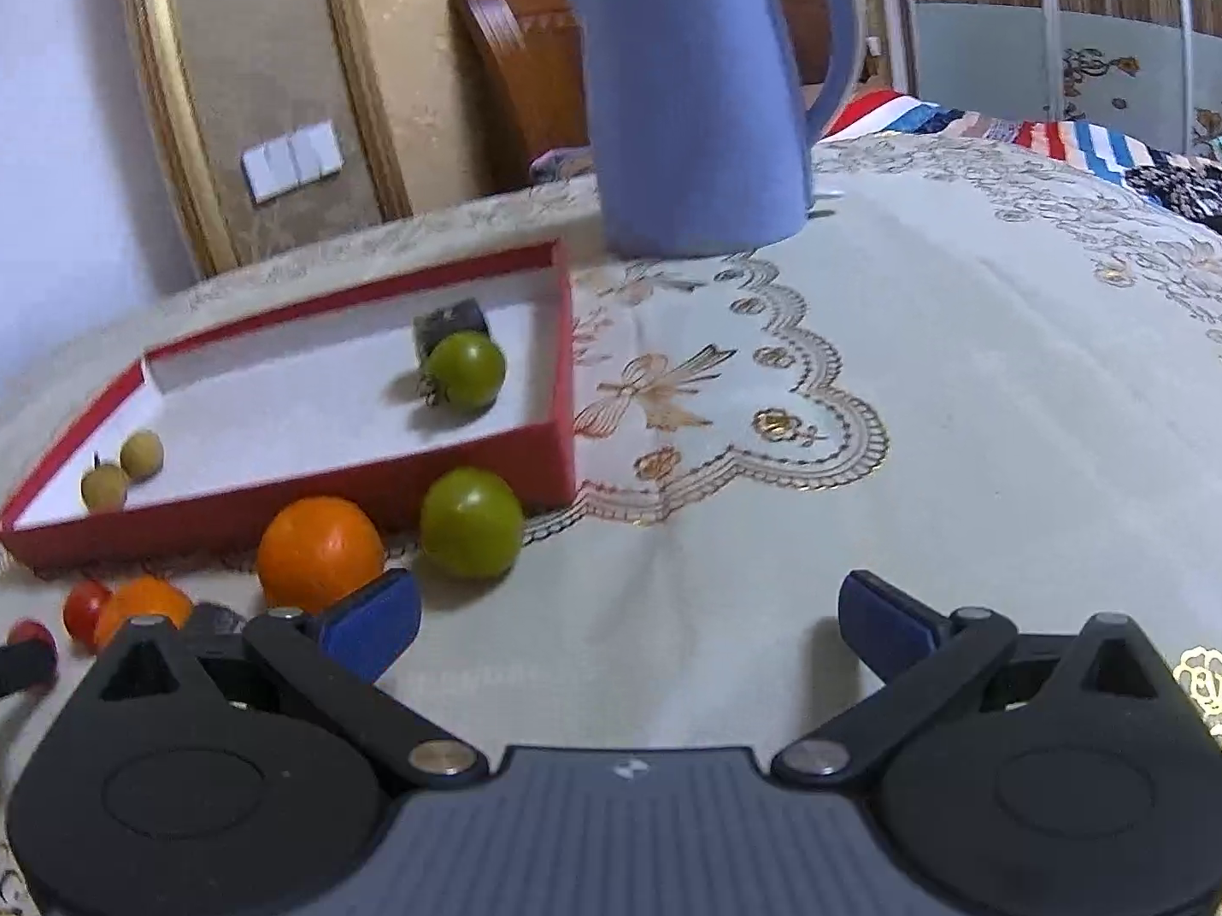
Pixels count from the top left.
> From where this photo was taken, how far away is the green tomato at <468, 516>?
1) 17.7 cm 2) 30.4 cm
1
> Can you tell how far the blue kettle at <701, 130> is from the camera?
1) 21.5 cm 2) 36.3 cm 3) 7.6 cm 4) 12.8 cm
2
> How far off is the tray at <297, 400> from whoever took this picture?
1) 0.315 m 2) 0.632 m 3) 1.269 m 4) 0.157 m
1
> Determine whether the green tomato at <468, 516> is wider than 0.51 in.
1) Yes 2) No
1
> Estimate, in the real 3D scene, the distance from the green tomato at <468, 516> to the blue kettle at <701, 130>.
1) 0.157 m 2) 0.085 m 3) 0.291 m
3
